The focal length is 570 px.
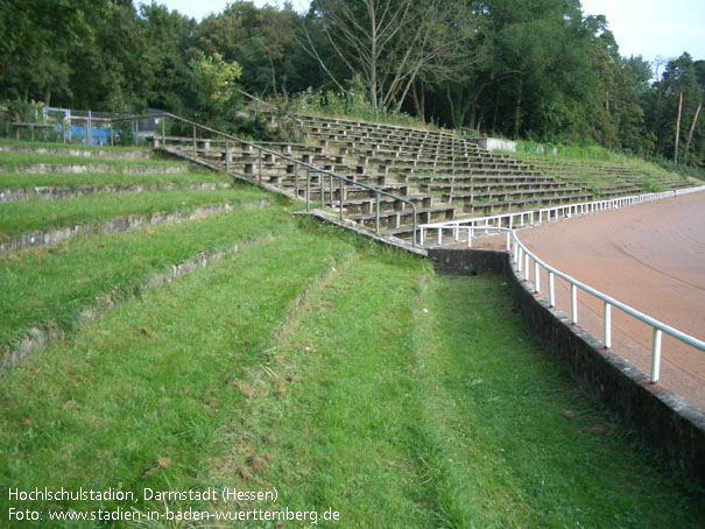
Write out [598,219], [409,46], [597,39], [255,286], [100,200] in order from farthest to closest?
1. [597,39]
2. [409,46]
3. [598,219]
4. [100,200]
5. [255,286]

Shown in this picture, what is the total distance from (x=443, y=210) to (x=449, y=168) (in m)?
7.73

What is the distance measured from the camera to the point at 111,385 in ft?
14.0

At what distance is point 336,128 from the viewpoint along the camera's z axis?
2416 centimetres

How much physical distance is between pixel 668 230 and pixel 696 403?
19091mm

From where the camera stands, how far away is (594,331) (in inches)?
277

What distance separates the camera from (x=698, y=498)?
370 centimetres

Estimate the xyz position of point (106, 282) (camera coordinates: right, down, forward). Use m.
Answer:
(-2.48, 0.18, 5.78)

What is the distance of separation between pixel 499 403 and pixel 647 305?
14.4 feet

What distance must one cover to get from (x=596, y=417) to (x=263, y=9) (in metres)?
63.0

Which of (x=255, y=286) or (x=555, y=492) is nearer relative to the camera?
(x=555, y=492)

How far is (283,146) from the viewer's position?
18594mm

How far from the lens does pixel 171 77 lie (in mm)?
41781

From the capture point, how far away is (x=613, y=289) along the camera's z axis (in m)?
9.69

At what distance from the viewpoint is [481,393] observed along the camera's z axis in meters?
5.63

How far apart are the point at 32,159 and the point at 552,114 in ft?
147

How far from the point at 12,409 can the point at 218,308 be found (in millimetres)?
2621

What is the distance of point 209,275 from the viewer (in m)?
7.30

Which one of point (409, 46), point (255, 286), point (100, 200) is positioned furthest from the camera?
point (409, 46)

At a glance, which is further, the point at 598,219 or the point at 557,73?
the point at 557,73

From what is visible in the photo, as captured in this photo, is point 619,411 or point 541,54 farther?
point 541,54

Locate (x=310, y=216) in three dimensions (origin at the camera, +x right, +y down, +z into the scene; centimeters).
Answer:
(-90, -104, 1233)

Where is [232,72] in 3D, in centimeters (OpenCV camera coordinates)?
(-458, -732, 2184)
